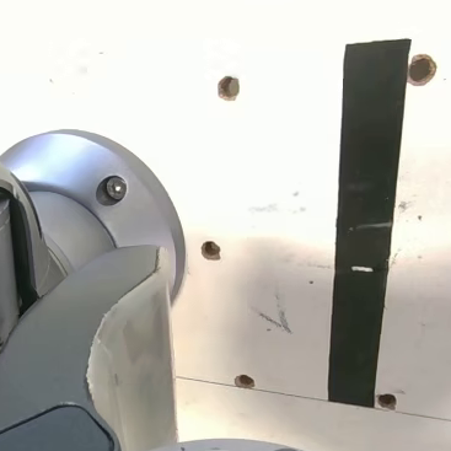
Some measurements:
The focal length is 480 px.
Input: What's the overall length of the thin black strip at pixel (370,221)?
Output: about 15.0cm
Input: What's the camera's distance to the thin black strip at pixel (370,221)?
Output: about 18.3cm
